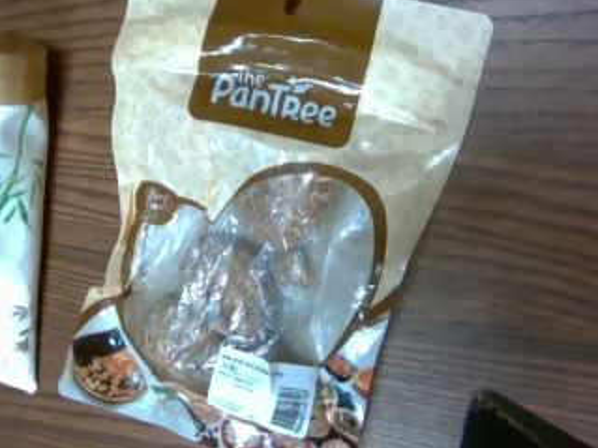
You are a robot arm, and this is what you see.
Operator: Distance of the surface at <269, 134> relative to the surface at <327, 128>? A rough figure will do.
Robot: 24 mm.
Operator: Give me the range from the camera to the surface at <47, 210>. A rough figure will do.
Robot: 334 mm.
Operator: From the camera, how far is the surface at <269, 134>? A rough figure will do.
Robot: 258 mm.
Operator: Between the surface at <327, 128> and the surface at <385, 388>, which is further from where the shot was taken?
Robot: The surface at <385, 388>.
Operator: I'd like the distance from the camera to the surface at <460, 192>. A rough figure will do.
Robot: 272 mm.
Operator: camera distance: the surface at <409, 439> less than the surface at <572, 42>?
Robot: No.
